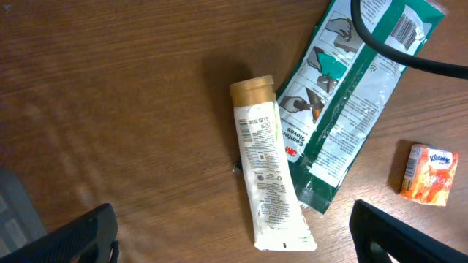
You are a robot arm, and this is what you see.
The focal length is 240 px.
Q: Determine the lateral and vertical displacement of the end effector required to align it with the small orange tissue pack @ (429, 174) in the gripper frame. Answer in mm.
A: Move the gripper 259 mm to the right and 115 mm down.
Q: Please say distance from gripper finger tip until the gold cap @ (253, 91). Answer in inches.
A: About 6.5 in.
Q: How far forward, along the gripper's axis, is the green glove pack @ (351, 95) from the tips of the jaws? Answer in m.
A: Estimated 0.216 m.
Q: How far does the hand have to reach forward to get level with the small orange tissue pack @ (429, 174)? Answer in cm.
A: 18.5 cm more.
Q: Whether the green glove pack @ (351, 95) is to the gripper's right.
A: Yep.
